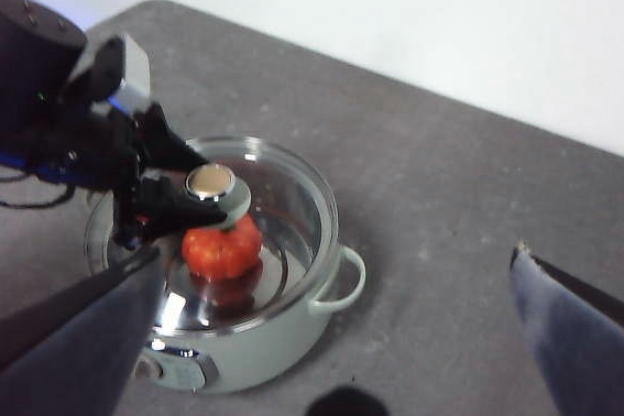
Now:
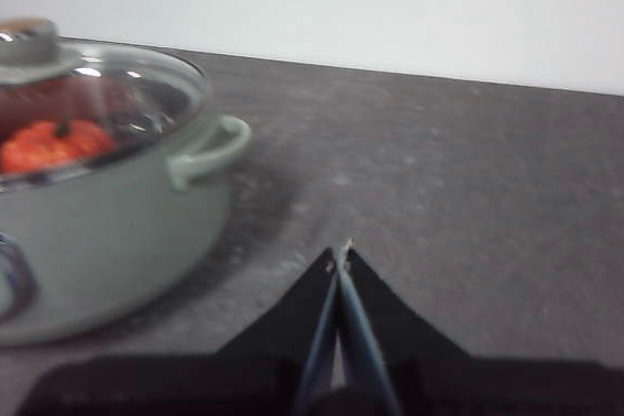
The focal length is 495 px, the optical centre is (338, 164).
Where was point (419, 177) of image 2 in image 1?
[491, 263]
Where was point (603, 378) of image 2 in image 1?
on the gripper
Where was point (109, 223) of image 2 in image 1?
[267, 345]
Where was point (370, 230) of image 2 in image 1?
[442, 318]
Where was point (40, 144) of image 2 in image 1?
[211, 240]
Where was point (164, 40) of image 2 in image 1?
[280, 32]
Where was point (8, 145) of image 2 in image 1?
[188, 237]
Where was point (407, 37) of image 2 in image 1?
[509, 84]
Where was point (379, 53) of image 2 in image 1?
[478, 90]
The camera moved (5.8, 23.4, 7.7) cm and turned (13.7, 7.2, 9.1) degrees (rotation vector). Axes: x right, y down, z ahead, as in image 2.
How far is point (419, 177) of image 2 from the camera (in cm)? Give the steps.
Same point in image 1: (491, 263)
Lens distortion: small
Without the rotation = (491, 263) rotated by (-13.7, -7.2, -9.1) degrees = (457, 366)
Parallax in y = 366 - 177 = 189 px
Pixels from centre = 366 - 164 = 202 px
Depth = (focal length × move down - pixels from centre × move ahead) / parallax = (495 × 23.4 - 202 × 7.7) / 189 = (11583 - 1555.4) / 189 = 10027.6 / 189 = 53.1 cm
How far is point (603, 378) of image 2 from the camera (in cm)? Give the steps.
Same point in image 1: it moves with the camera, so can't triangulate
Depth ≈ 5.6 cm
